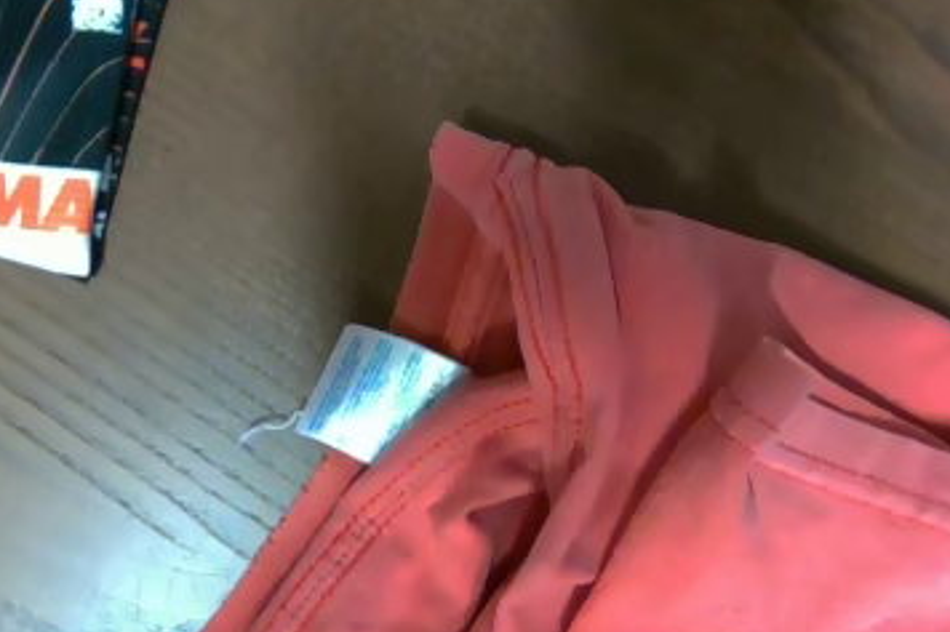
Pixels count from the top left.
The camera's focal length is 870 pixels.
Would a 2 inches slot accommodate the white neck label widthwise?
yes
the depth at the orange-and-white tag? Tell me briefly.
In this image, the depth of the orange-and-white tag is roughly 8.0 inches.
